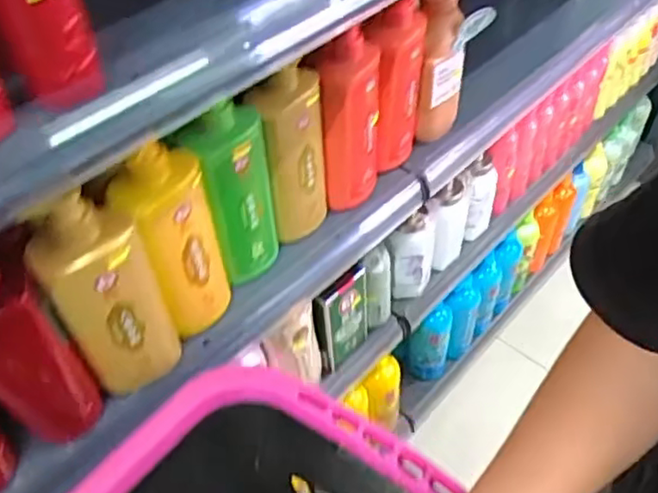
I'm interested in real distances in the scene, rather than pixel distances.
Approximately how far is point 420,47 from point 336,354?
1.592 ft

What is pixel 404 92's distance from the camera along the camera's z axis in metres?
0.788

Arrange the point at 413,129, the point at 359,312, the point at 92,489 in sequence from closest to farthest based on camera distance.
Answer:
the point at 92,489 < the point at 413,129 < the point at 359,312

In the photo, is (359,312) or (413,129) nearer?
(413,129)

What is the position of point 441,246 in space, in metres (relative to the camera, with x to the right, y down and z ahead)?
(0.203, 0.000, 1.132)

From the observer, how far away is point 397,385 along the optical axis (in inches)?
46.49

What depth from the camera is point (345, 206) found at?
0.817 meters

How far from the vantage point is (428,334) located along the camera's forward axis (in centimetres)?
126.1

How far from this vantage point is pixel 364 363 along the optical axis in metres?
1.073

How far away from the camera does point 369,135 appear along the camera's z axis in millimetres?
757

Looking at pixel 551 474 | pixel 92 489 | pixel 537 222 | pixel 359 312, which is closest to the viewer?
pixel 551 474

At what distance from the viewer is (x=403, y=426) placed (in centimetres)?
126.7

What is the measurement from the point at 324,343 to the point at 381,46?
1.567 ft

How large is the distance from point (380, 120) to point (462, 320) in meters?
0.659

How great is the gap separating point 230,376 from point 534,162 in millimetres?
935

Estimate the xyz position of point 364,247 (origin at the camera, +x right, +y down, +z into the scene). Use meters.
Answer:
(0.047, 0.001, 0.832)

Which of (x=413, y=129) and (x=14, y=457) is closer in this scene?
(x=14, y=457)

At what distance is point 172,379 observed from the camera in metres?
0.681

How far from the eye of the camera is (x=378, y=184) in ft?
2.756

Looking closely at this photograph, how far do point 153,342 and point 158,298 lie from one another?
0.153ft

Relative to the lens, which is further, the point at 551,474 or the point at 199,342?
the point at 199,342

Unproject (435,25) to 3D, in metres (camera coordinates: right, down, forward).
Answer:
(0.131, -0.272, 0.773)

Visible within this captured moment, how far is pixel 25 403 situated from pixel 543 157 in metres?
1.062
